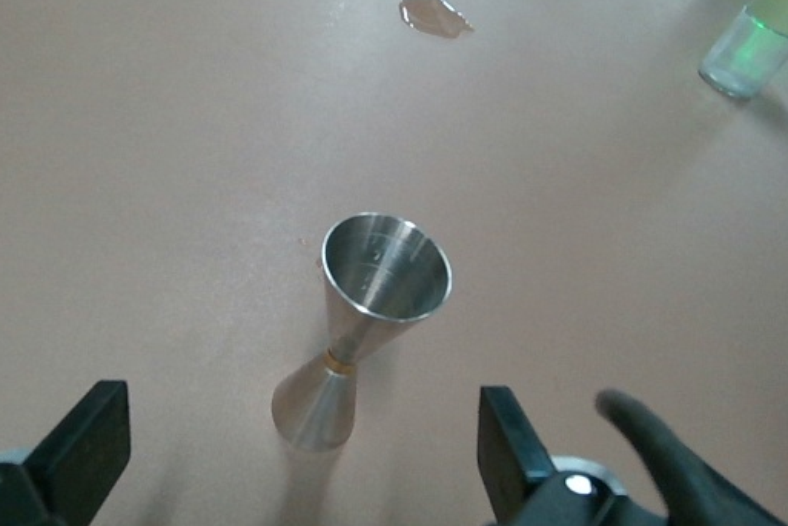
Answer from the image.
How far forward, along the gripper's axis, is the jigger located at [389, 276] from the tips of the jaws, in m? ~0.067 m
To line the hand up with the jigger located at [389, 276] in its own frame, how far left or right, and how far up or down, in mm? Right 29 mm / up 23 mm
